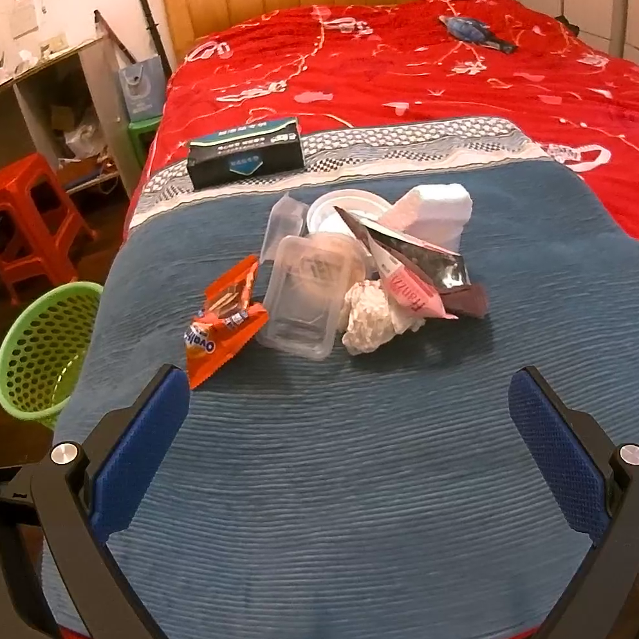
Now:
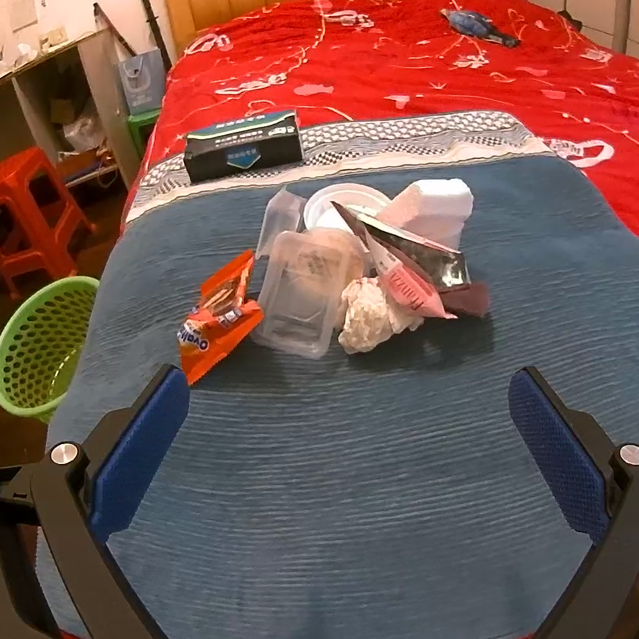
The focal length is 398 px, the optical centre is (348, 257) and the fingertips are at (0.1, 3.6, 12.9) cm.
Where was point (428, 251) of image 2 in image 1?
[428, 254]
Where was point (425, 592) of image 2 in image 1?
[426, 587]
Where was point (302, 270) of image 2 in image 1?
[304, 274]
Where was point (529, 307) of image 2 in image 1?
[526, 309]
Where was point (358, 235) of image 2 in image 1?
[360, 239]
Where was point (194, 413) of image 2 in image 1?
[198, 414]
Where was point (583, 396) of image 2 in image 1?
[580, 393]
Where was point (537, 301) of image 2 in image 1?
[534, 302]
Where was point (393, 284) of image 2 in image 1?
[394, 286]
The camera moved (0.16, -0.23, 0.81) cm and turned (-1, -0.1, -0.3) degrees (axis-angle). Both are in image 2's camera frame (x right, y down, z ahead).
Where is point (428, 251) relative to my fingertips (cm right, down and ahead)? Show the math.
In image 1: (428, 254)
Lens distortion: small
Corrected for the turn = (428, 254) rotated by (1, 0.1, 0.3) degrees = (429, 247)
Shift in y = 247 - 251 = -4 px, too small to triangulate
Depth ≈ 26.3 cm
Right of the camera = (x - centre x) · depth / focal length = (428 - 348) · 26.3 / 398 = 5.3 cm
Down from the camera = (y - centre y) · depth / focal length = (251 - 257) · 26.3 / 398 = -0.4 cm
Offset = (right, down, depth) - fingertips = (5.3, -0.4, 26.3) - (0.1, 3.6, 12.9) = (5.2, -4.0, 13.4) cm
Would the fingertips close on that exact spot? no
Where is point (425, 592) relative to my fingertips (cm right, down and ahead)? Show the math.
In image 1: (426, 587)
Lens distortion: too large to triangulate
Depth ≈ 15.9 cm
Right of the camera ≈ 4.3 cm
Down from the camera ≈ 18.7 cm
Offset = (right, down, depth) - fingertips = (4.3, 18.7, 15.9) - (0.1, 3.6, 12.9) = (4.2, 15.1, 3.0) cm
Would the fingertips close on that exact spot? no
